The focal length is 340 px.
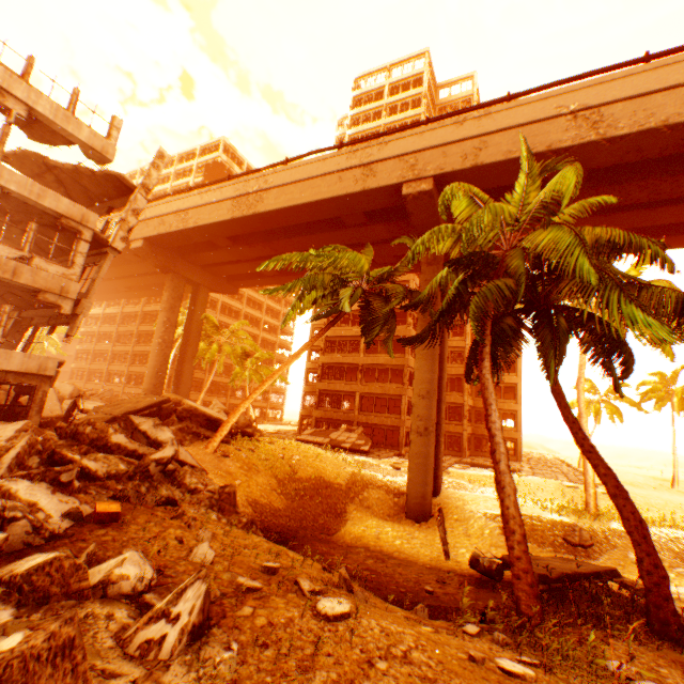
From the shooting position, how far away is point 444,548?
13609 mm

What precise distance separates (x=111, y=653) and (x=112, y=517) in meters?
3.63

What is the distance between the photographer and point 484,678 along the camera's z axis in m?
4.00

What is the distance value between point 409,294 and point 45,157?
682 inches

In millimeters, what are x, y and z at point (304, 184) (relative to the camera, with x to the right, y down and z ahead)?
(-2390, -9932, 21547)

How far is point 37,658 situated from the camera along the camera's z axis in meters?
2.53

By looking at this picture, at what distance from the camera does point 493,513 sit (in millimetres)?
17625

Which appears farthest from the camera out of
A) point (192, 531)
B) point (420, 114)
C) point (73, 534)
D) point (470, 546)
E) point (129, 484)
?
point (420, 114)

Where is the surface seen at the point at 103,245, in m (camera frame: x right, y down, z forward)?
(-10.37, -4.20, 14.85)

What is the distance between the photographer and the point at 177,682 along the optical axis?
2965 mm

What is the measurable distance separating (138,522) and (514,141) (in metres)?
20.2

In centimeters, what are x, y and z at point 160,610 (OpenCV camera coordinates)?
(-196, 291, 371)

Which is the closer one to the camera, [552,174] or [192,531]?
[192,531]

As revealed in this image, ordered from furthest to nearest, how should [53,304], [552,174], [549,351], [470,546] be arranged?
[552,174] > [470,546] > [53,304] > [549,351]

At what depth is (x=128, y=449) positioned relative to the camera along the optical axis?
940 centimetres

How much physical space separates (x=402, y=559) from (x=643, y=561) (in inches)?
305

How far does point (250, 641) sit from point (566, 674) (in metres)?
3.91

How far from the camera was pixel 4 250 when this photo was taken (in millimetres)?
11586

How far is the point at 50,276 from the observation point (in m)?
12.7

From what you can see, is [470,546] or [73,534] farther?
[470,546]

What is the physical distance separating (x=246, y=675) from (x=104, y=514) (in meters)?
4.51

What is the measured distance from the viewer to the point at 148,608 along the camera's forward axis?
422 cm
